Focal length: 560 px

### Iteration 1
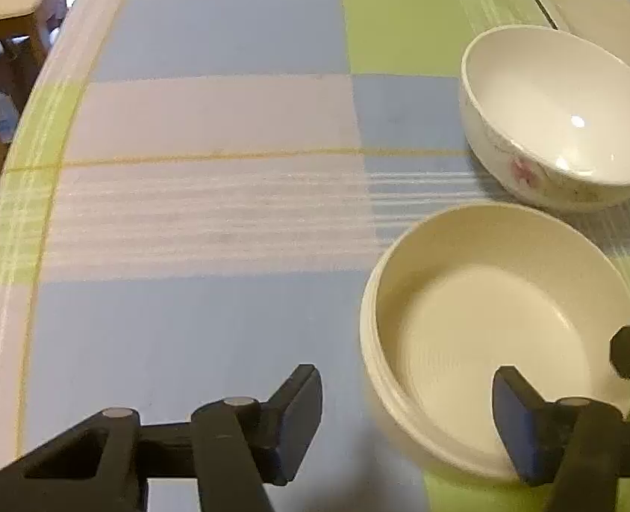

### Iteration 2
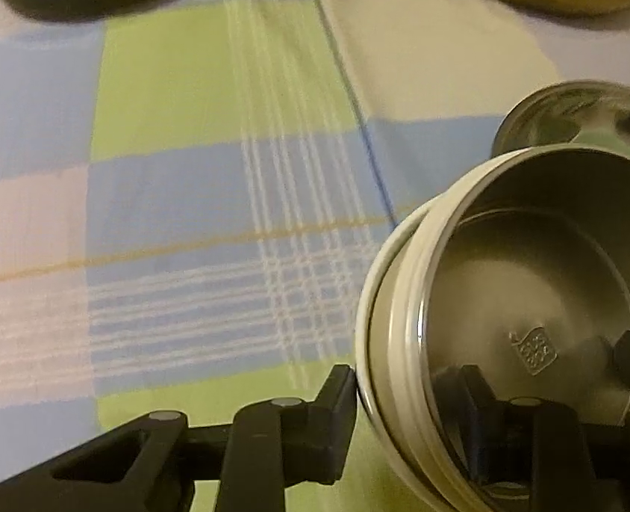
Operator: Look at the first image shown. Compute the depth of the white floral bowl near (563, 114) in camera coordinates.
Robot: Roughly 12 in.
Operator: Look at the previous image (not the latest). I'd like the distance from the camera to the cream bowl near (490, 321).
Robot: It's about 9 in away.
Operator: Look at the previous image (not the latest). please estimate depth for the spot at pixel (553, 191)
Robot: I'd say 9 in.
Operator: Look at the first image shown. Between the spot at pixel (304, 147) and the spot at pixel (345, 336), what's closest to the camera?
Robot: The spot at pixel (345, 336) is closer to the camera.
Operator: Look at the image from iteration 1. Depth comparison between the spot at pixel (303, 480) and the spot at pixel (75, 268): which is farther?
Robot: That would be the spot at pixel (75, 268).
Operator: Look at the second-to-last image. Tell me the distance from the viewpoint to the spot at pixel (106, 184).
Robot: 11 in from the camera.
